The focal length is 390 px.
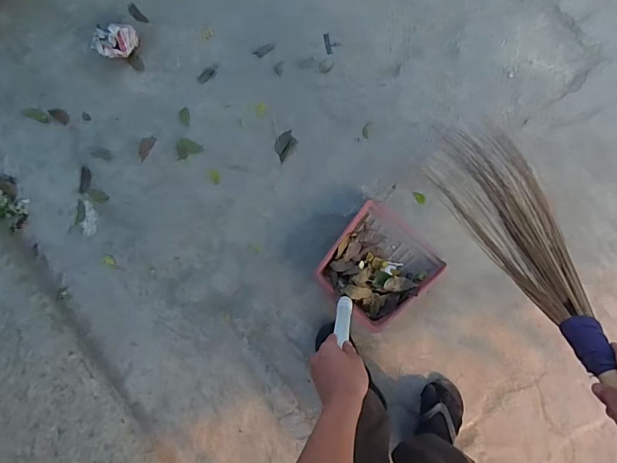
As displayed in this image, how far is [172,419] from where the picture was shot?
115.4 cm

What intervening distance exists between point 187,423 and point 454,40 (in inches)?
50.91

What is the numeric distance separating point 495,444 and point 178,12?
1474 millimetres

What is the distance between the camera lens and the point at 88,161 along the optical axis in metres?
1.187

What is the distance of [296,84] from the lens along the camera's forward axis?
109.5 cm

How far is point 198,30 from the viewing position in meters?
1.128

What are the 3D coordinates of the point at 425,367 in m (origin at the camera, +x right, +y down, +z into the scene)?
(0.314, 0.364, 1.055)

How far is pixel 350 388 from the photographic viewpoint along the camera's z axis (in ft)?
1.682

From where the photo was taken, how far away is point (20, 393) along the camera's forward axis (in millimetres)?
1166

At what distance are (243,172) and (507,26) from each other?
0.795 m

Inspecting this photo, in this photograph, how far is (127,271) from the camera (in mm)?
1164

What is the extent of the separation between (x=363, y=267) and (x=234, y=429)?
597mm

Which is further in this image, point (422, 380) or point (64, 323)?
point (64, 323)

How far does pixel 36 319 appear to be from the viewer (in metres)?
1.152

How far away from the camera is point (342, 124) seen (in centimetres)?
108.8

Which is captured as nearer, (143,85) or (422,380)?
(422,380)

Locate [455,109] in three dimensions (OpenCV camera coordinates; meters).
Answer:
(0.385, -0.319, 1.035)

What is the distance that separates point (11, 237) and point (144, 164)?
467 millimetres

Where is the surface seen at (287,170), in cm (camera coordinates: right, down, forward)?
(-5.9, -17.0, 110.3)

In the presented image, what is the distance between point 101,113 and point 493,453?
145.3 centimetres

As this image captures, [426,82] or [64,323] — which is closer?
[426,82]
